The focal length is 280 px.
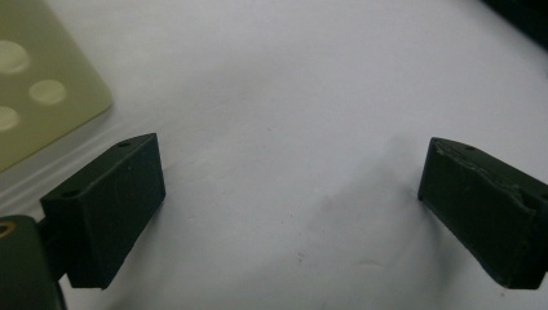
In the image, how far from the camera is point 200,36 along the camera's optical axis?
130 mm

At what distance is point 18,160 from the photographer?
0.100 metres

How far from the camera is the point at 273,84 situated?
0.120 m

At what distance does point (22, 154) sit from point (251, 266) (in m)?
0.090

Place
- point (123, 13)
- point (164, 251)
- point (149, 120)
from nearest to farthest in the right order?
1. point (164, 251)
2. point (149, 120)
3. point (123, 13)

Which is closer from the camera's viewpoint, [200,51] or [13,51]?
[13,51]

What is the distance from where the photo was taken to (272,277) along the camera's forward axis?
0.291 ft

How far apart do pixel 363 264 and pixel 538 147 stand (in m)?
0.089

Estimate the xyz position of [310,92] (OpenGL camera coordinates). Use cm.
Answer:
(1.6, 2.7, -11.9)

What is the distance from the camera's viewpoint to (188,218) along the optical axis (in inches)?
3.75

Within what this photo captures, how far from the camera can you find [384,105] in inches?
4.66

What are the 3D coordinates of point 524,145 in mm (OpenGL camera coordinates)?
(102, 4, -113)

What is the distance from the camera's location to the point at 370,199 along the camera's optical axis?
10.0 centimetres

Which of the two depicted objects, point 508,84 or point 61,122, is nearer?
point 61,122

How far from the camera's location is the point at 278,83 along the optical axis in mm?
121

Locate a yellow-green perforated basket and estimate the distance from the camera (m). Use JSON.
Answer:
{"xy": [39, 83], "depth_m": 0.085}

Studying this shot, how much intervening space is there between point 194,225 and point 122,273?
26mm

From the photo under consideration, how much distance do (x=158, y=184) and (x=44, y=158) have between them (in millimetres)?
51
